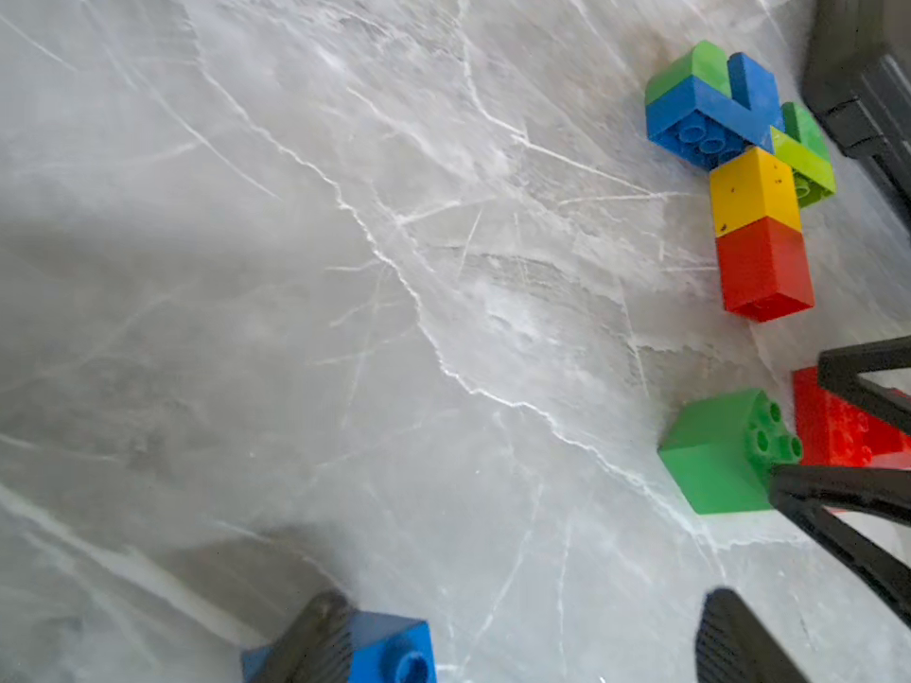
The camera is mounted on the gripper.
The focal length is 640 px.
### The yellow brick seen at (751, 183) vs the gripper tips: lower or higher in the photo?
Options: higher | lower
higher

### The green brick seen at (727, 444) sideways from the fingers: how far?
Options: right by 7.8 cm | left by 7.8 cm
right by 7.8 cm

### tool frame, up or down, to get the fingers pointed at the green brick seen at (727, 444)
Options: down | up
down

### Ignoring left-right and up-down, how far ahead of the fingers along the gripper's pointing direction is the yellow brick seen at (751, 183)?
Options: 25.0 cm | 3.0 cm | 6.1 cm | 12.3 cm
25.0 cm

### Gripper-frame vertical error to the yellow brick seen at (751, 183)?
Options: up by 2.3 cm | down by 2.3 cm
down by 2.3 cm

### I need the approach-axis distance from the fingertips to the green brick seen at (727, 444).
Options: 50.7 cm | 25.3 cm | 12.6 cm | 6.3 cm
12.6 cm

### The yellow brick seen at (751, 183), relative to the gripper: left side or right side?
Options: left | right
right

